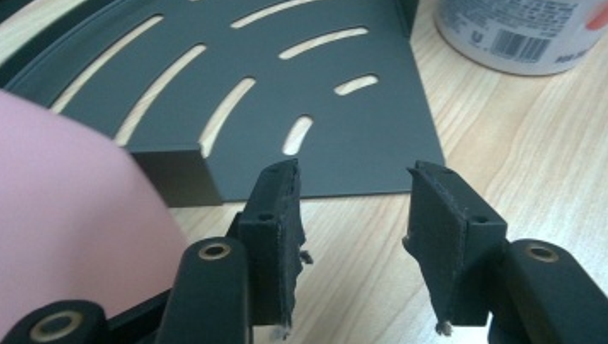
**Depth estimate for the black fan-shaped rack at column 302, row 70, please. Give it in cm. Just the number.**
20.2

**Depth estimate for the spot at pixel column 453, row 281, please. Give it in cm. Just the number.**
7.6

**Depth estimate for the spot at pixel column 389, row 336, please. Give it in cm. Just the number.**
12.9

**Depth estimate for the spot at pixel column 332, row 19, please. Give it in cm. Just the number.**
22.4

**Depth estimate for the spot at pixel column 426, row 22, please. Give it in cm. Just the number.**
22.5

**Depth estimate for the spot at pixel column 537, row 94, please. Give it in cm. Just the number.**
19.2

